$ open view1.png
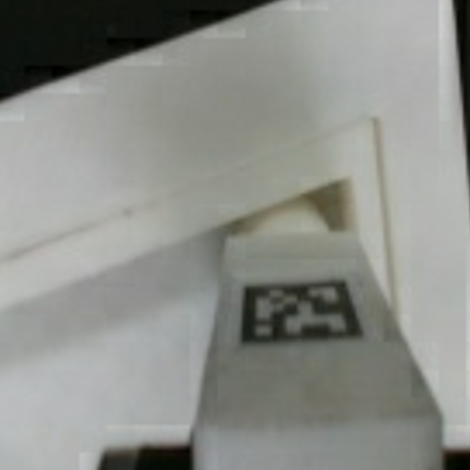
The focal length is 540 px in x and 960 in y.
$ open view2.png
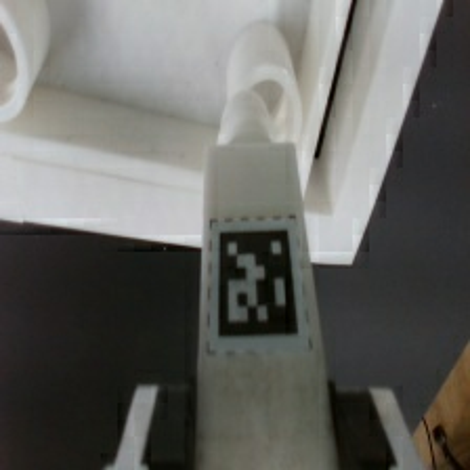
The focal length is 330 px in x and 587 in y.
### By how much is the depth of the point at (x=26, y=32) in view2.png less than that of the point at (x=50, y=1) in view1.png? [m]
0.031 meters

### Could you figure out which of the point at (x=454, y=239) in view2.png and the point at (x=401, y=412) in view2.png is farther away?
the point at (x=401, y=412) in view2.png

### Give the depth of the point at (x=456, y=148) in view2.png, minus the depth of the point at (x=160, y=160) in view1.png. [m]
0.060 meters

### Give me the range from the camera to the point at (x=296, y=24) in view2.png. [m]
0.159 meters

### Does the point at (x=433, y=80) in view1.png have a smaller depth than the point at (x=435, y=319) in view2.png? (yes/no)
yes

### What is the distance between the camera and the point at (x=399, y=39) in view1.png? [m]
0.133 meters

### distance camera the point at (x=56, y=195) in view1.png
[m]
0.139 meters

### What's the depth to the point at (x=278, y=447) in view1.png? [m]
0.067 meters

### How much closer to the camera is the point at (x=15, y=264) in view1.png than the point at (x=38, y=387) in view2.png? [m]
0.114 meters

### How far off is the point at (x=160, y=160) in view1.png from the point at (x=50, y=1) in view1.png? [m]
0.050 meters

